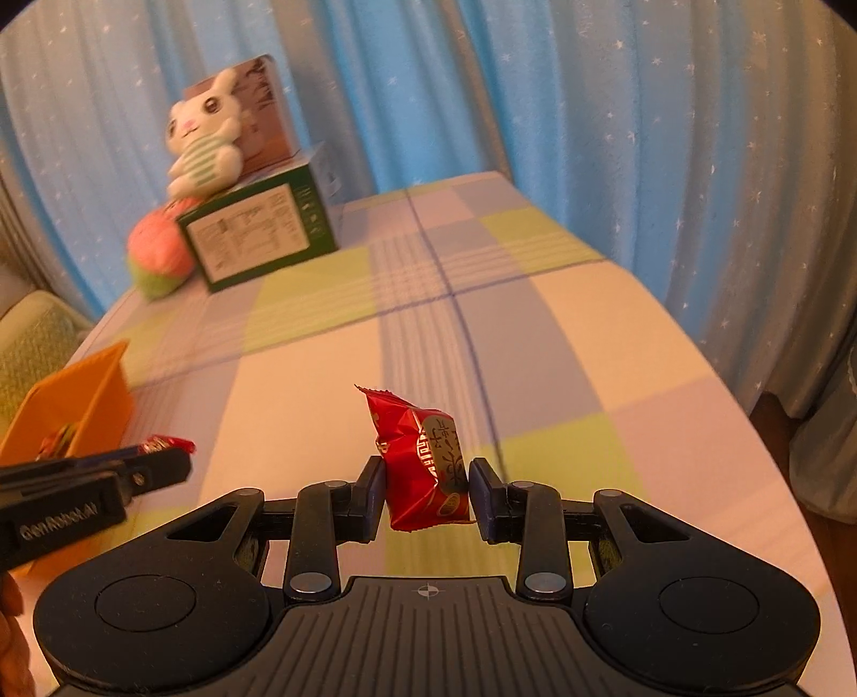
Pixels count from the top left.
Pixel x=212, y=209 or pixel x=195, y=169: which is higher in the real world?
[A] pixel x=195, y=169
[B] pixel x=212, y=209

[A] pixel x=195, y=169

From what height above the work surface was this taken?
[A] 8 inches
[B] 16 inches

[A] 8 inches

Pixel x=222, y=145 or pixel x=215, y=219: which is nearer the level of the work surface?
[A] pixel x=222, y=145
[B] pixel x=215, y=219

[B] pixel x=215, y=219

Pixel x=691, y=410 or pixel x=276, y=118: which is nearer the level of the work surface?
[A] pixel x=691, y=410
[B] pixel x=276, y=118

[A] pixel x=691, y=410

